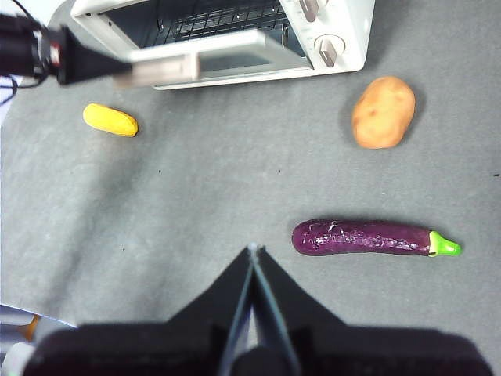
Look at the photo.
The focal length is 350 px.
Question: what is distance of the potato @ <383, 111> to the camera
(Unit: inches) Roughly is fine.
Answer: about 16 inches

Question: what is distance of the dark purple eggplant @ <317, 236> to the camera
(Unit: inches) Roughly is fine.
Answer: about 15 inches

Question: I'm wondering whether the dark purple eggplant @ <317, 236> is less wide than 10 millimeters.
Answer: no

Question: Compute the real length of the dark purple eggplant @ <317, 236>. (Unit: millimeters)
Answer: about 158 millimeters

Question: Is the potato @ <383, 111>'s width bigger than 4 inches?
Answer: no

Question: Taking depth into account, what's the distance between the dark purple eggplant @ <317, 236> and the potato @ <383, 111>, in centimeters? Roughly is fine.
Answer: about 16 centimeters

